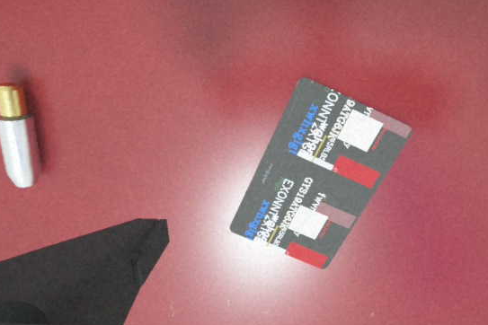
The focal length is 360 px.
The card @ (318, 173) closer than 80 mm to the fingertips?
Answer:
yes
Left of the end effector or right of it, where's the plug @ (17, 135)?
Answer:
left
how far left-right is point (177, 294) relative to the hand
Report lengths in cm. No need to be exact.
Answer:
8 cm to the left
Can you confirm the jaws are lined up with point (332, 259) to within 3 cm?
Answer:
no
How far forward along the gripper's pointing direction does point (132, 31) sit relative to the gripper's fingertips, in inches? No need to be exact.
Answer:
2 in
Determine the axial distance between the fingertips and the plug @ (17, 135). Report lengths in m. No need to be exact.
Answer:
0.05 m
